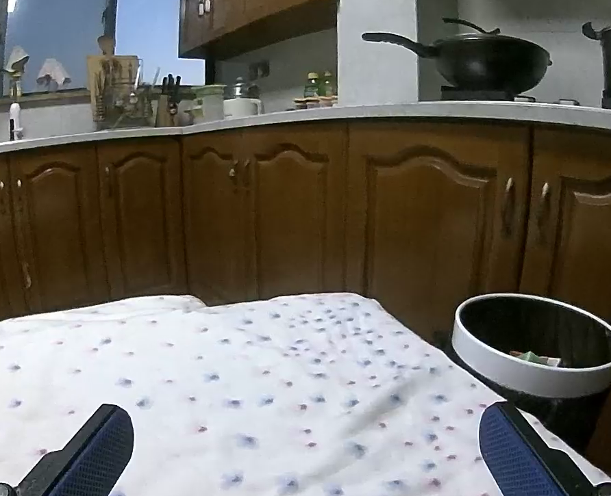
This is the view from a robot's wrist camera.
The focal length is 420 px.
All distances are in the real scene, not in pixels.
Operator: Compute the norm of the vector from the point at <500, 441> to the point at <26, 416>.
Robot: 358 mm
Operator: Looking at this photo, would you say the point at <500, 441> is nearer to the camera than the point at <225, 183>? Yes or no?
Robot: Yes
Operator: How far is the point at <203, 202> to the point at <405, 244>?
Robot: 912 mm
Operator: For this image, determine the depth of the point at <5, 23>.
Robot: 1550 mm
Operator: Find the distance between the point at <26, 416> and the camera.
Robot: 283 mm
